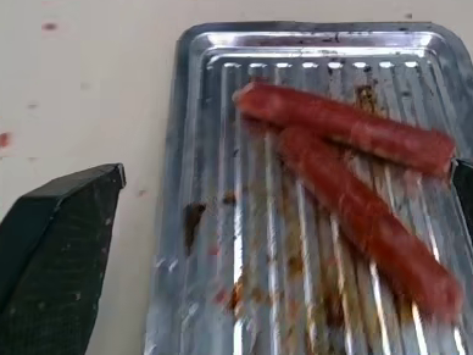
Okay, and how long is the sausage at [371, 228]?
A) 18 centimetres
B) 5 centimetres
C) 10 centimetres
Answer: C
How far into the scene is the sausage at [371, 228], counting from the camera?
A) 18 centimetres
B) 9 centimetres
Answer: A
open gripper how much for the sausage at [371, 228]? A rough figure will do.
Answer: 2 centimetres
